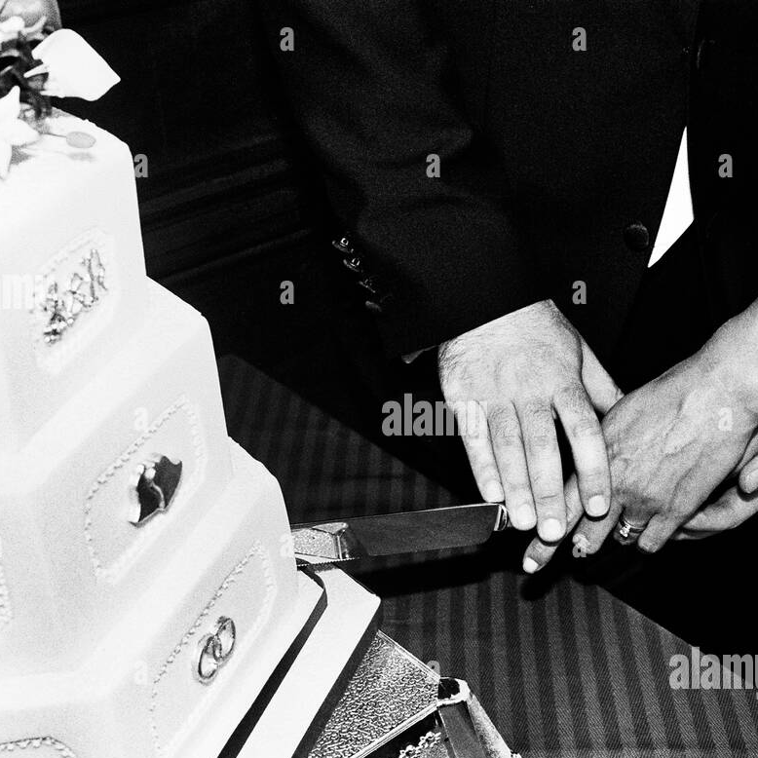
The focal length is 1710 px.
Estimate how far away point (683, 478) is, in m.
1.26
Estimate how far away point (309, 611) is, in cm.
113.1
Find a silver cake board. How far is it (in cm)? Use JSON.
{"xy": [284, 719], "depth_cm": 107.3}
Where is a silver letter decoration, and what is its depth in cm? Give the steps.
Position in the image: (74, 297)
Endpoints: (43, 340), (101, 260)
Apparent span = √((101 - 43)² + (340 - 260)²) = 99 px
Real span ≈ 5.4 cm
Depth = focal length × real span / apparent span = 1710 × 5.4 / 99 = 93.3 cm
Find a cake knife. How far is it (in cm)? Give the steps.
Position in the image: (399, 532)
Endpoints: (295, 545), (509, 519)
Apparent span = √((509 - 295)² + (545 - 519)²) = 216 px
Real span ≈ 14.5 cm
Depth = focal length × real span / apparent span = 1710 × 14.5 / 216 = 114.8 cm
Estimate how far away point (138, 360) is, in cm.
96.8
